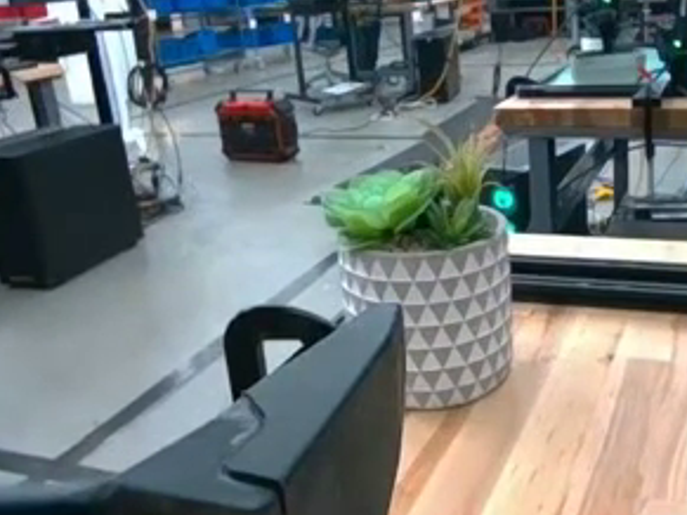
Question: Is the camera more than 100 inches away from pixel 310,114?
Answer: Yep.

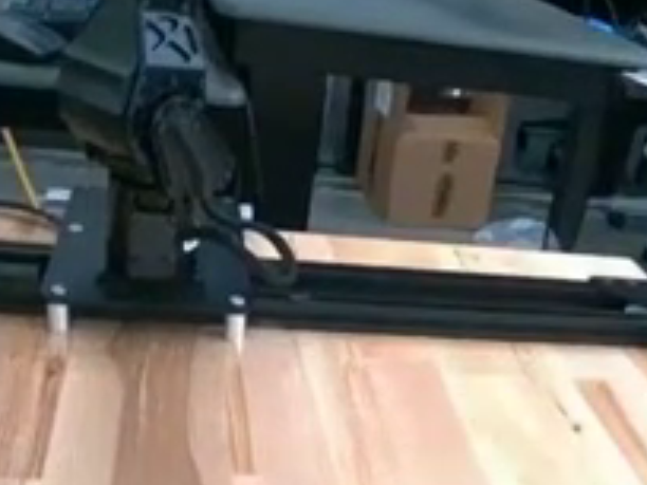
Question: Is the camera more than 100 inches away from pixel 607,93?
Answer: Nope.

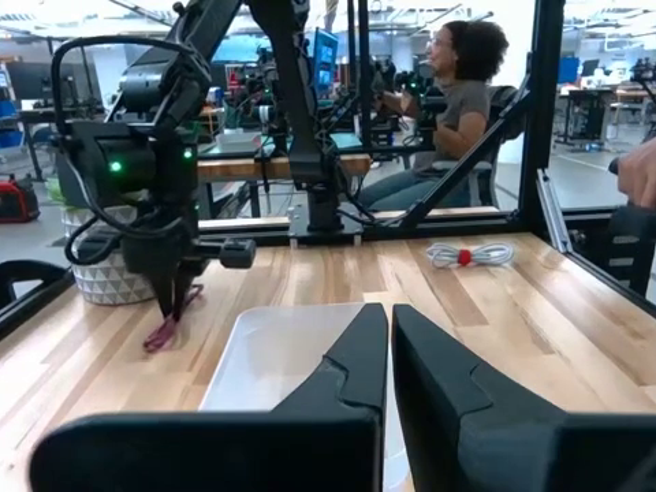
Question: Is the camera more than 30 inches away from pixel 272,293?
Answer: Nope.

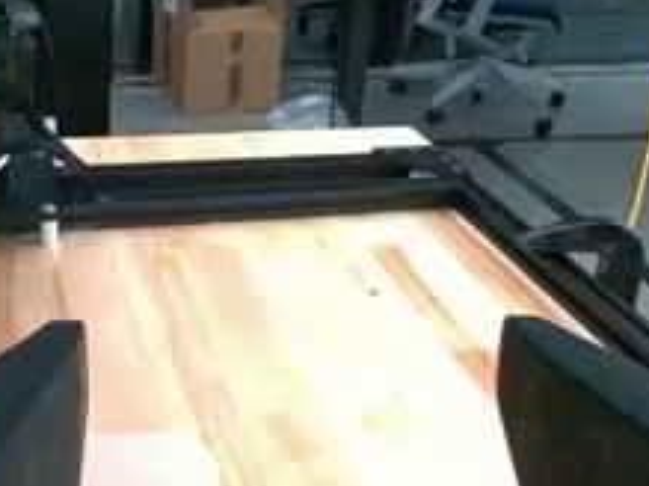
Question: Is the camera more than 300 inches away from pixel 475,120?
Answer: Nope.

